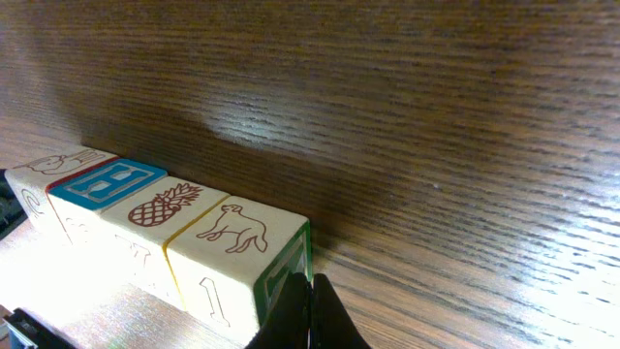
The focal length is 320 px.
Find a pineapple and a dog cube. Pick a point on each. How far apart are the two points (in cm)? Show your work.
Pineapple: at (153, 212), depth ≈ 9.8 cm
Dog cube: at (235, 255), depth ≈ 8.2 cm
Offset across the image ≈ 3.1 cm
Depth offset = 9.8 - 8.2 = 1.6 cm
Straight-line distance = sqrt(offset across the image^2 + depth offset^2) = sqrt(3.1^2 + 1.6^2) = 3.5 cm
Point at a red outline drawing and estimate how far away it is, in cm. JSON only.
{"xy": [233, 223], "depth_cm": 9.3}
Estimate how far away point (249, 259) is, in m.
0.081
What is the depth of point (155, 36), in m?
0.093
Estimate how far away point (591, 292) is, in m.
0.067
